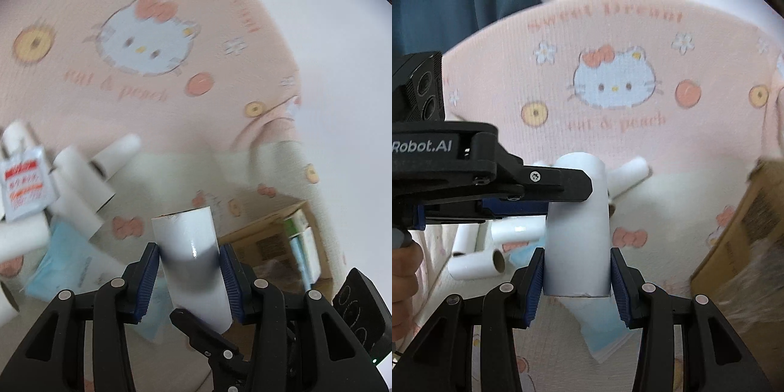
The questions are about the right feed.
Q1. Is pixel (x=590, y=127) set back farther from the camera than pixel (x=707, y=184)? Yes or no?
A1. yes

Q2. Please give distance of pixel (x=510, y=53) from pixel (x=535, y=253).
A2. It comes to 44.5 cm.

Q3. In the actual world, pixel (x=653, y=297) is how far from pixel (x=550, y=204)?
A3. Just about 8.4 cm.

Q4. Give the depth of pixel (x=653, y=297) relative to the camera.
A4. Approximately 6.9 cm.

